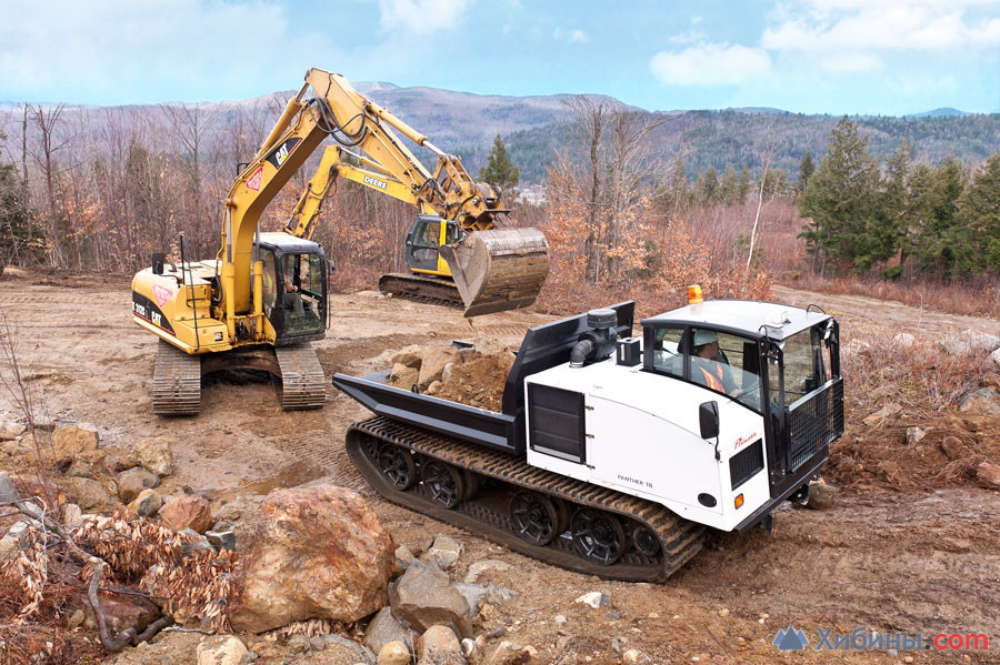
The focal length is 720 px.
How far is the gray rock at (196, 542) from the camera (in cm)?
575.8
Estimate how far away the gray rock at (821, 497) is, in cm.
700.0
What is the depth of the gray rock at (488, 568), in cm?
630.9
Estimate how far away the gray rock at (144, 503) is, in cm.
703.1
